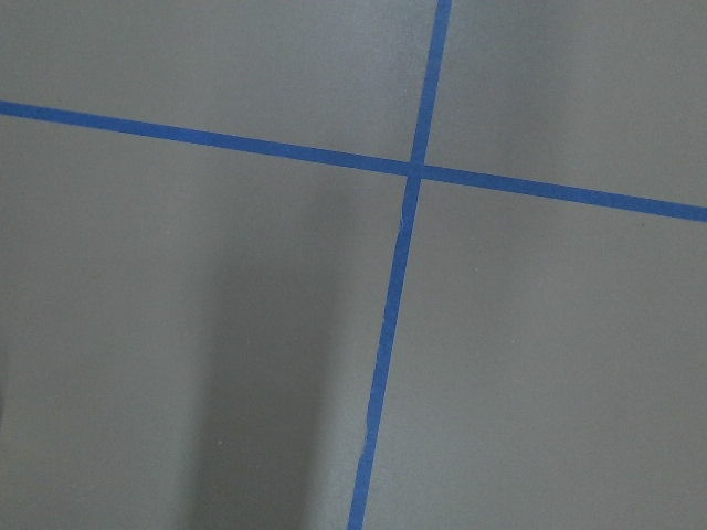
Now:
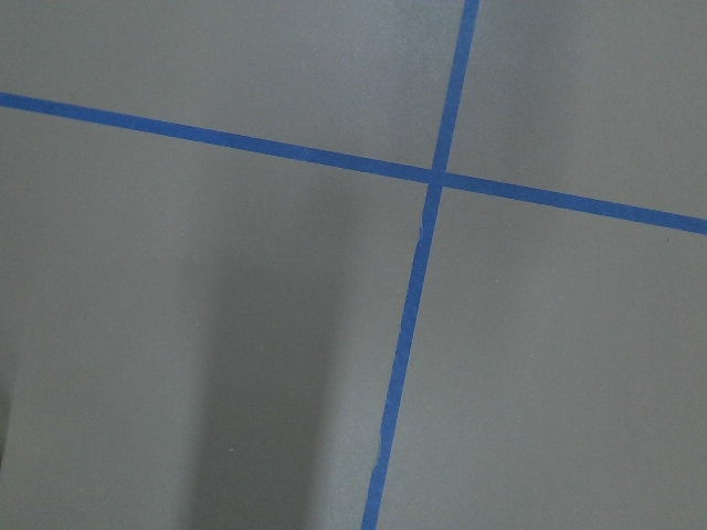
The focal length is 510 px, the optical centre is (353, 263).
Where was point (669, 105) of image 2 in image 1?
[640, 94]
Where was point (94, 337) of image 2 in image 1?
[85, 334]
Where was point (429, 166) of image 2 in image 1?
[407, 159]
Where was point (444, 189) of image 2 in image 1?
[423, 181]
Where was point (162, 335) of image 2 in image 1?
[151, 330]
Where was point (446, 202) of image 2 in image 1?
[426, 194]
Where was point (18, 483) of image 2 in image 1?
[12, 480]
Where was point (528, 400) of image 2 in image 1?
[511, 385]
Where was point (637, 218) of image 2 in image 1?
[613, 204]
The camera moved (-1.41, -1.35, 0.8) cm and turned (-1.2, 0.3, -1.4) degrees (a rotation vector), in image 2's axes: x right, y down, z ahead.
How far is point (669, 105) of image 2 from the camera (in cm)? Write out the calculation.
Same point in image 1: (640, 94)
Lens distortion: small
Without the rotation = (640, 94) rotated by (1.2, -0.3, 1.4) degrees = (643, 90)
Parallax in x = 643 − 669 = -26 px
Pixels from centre = 643 − 353 = 290 px
Depth = (focal length × move right − pixels from centre × move ahead) / parallax = (510 × (-1.41) − 290 × 0.8) / (-26) = (-719.1 − 232) / (-26) = -951.1 / (-26) = 36.6 cm
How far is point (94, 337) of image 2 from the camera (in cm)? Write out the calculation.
Same point in image 1: (85, 334)
Lens distortion: small
Without the rotation = (85, 334) rotated by (1.2, -0.3, 1.4) degrees = (81, 317)
Parallax in y = 317 − 337 = -20 px
Pixels from centre = 317 − 263 = 54 px
Depth = (focal length × move down − pixels from centre × move ahead) / parallax = (510 × (-1.35) − 54 × 0.8) / (-20) = (-688.5 − 43.2) / (-20) = -731.7 / (-20) = 36.6 cm
